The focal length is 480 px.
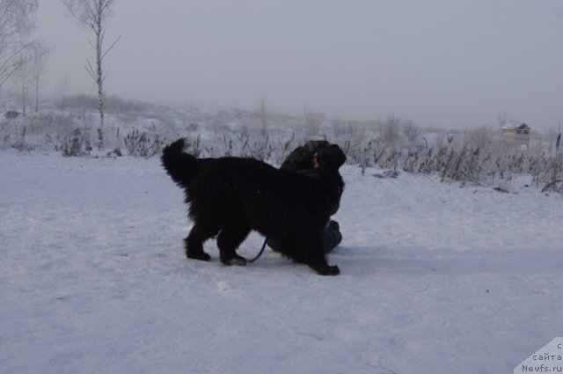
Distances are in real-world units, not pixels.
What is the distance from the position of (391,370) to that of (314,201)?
75.2 inches

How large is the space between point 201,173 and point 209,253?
0.93 meters

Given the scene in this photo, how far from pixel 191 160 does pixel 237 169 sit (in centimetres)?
44

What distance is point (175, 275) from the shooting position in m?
3.72

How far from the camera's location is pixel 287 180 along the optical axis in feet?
13.2

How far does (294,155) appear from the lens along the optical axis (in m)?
4.62

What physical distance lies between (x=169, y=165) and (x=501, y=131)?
709 inches

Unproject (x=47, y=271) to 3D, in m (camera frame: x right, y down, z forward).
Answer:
(-1.73, 0.63, 3.56)

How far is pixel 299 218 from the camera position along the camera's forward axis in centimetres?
398

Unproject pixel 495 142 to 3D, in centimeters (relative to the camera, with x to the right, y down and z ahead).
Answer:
(763, -160, 1716)

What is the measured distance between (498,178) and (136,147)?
10.4 metres

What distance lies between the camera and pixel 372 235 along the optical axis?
18.9 ft

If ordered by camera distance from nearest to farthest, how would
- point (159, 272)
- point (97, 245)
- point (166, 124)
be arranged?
point (159, 272) < point (97, 245) < point (166, 124)

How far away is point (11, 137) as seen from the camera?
727 inches

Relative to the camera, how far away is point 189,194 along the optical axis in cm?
405

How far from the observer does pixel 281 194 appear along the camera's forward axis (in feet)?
13.0

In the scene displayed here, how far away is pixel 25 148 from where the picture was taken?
602 inches

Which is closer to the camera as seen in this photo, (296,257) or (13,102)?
(296,257)

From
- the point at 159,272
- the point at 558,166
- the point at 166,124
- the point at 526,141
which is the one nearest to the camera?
the point at 159,272

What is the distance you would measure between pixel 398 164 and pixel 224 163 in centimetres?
1069

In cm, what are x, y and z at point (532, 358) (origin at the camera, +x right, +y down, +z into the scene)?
(132, 90, 253)

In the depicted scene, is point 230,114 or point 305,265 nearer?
point 305,265

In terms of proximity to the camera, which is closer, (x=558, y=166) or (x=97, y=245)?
(x=97, y=245)
